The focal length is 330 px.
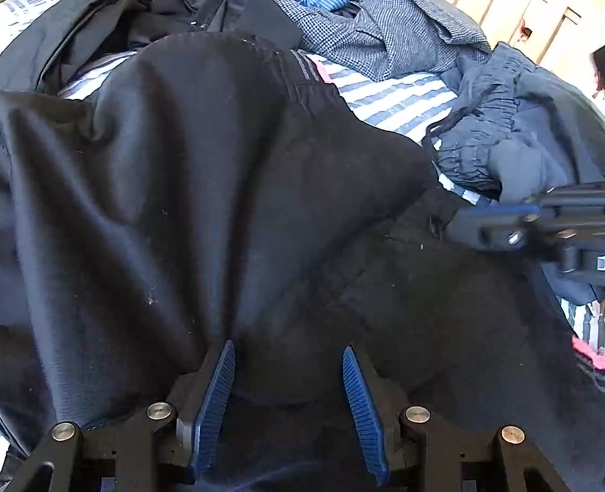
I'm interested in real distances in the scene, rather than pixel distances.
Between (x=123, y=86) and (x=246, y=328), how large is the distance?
14.5cm

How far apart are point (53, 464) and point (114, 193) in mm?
113

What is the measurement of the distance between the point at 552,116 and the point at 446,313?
0.167m

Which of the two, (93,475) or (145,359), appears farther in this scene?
(145,359)

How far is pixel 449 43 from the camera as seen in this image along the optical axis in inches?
11.56

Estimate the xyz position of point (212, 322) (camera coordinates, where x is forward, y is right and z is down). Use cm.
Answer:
(13.4, -3.8, 3.3)

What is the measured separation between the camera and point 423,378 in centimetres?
13.3

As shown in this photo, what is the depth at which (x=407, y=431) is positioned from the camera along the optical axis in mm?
68

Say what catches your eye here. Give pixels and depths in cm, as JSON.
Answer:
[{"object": "blue-grey garment", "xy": [503, 148], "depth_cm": 18.8}, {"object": "striped cloth", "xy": [395, 95], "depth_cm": 29.5}, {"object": "grey checked garment", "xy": [384, 19], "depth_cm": 30.0}]

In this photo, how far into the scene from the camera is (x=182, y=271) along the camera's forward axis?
0.136 meters

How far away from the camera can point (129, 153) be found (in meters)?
0.137

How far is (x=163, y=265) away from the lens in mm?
130

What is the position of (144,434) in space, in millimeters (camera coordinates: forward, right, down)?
(61, -36, 43)

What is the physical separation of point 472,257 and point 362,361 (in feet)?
0.367

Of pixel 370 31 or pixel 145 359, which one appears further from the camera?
pixel 370 31

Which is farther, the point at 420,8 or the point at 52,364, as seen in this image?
the point at 420,8

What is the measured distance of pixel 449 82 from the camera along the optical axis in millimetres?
330

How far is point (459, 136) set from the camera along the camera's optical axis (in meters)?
0.211
